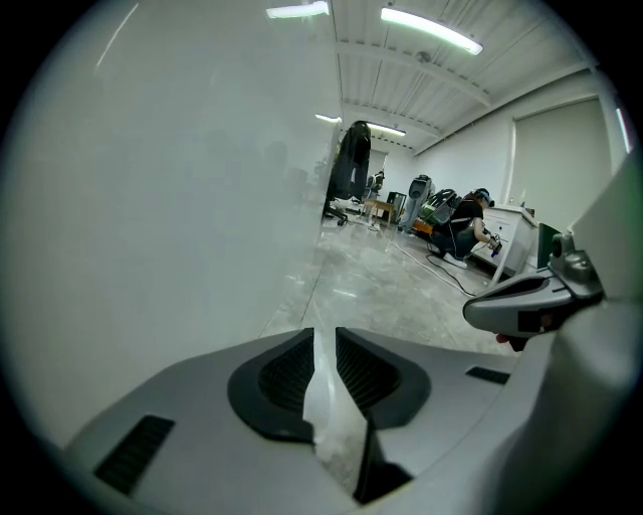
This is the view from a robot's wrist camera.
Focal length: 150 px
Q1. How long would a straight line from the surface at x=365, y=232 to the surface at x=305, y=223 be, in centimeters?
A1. roughly 118.9 cm

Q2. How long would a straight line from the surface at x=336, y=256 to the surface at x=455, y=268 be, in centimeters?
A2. roughly 116.7 cm

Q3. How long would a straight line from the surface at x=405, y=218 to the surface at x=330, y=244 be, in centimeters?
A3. roughly 237.3 cm

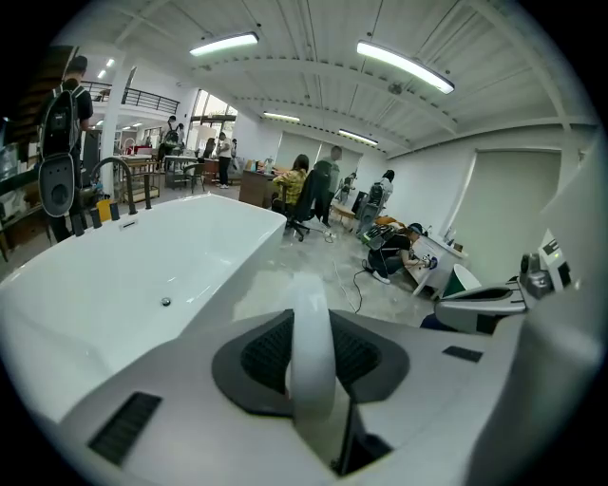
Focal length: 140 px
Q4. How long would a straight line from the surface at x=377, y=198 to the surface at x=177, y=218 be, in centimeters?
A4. roughly 283.4 cm

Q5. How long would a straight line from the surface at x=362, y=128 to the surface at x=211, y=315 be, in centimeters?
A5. roughly 469.3 cm

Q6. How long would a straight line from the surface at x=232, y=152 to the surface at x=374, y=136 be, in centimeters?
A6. roughly 412.2 cm

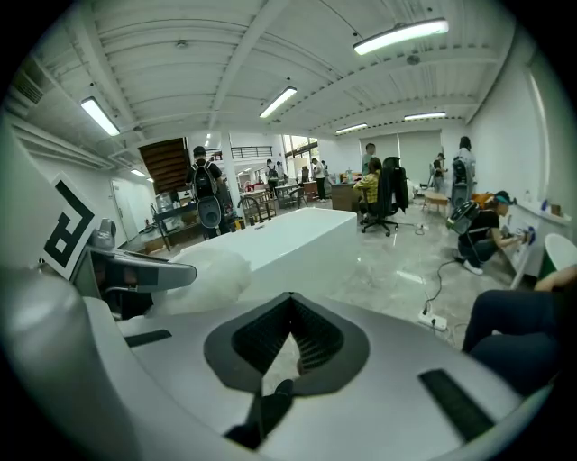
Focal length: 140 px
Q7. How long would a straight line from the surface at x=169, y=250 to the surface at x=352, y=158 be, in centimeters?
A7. roughly 680.1 cm

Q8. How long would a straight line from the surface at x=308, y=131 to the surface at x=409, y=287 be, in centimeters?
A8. roughly 550.0 cm

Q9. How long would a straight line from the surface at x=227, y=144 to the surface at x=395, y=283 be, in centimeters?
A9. roughly 422.8 cm

